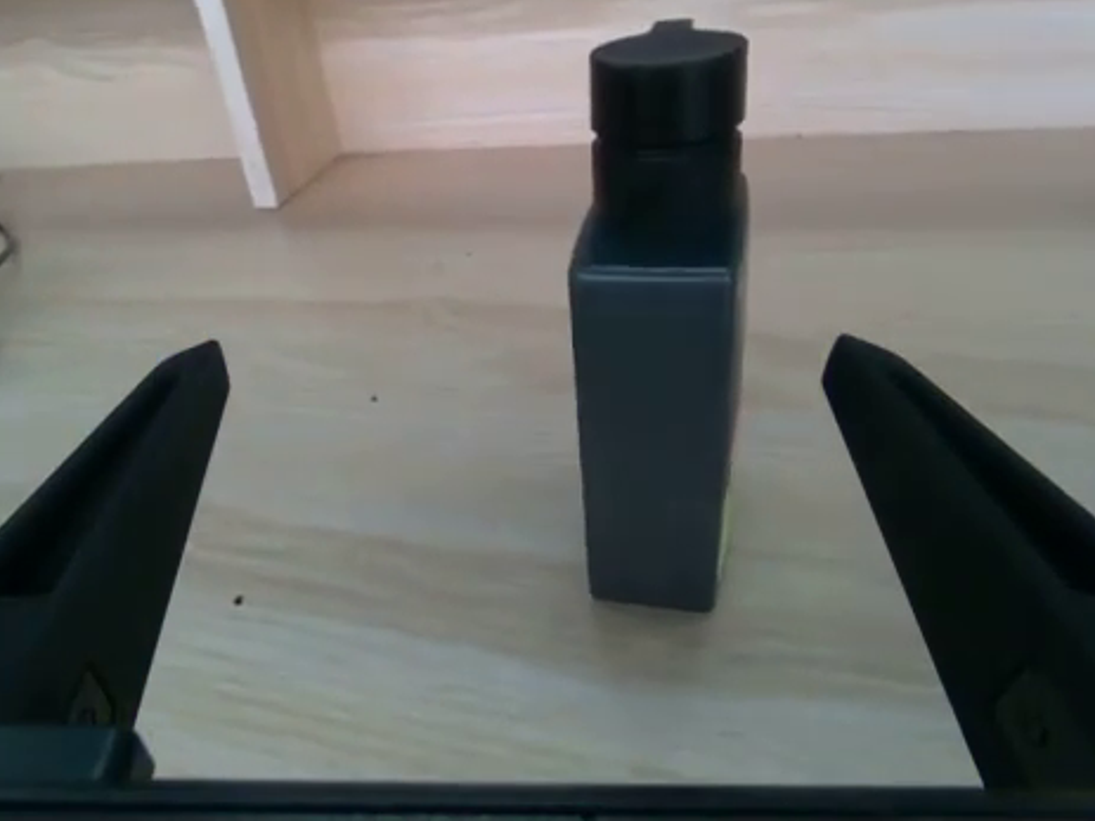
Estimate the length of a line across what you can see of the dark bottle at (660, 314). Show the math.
Real size ~ 3.4 cm
Opposite edges: (571, 310), (744, 318)
Apparent size = sqrt((744 - 571)**2 + (318 - 310)**2) = 173 px
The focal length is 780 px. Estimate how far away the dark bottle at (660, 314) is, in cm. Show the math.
Depth = focal length * real size / apparent size = 780 * 3.4 / 173 = 15.3 cm
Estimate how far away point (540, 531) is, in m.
0.24
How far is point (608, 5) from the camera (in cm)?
46.7
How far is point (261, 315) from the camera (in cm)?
38.5
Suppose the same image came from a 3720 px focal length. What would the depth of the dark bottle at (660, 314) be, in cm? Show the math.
Depth = focal length * real size / apparent size = 3720 * 3.4 / 173 = 73.1 cm
